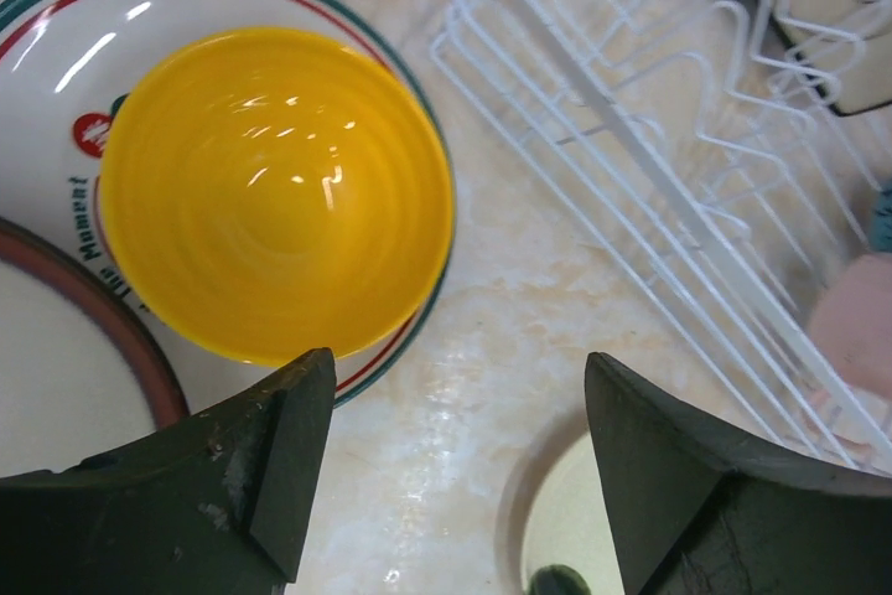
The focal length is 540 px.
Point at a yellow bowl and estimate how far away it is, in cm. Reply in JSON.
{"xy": [278, 195], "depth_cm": 21.2}
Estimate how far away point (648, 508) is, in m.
0.099
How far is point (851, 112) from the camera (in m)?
0.346
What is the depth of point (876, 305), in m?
0.307
